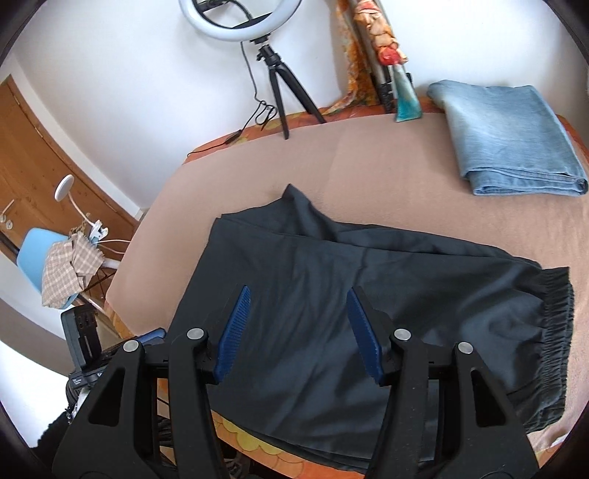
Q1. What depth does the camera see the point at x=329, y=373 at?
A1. about 17.8 cm

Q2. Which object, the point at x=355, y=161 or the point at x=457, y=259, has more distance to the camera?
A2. the point at x=355, y=161

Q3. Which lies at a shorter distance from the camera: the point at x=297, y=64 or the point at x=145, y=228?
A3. the point at x=297, y=64

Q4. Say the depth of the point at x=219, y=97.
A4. about 52.7 cm

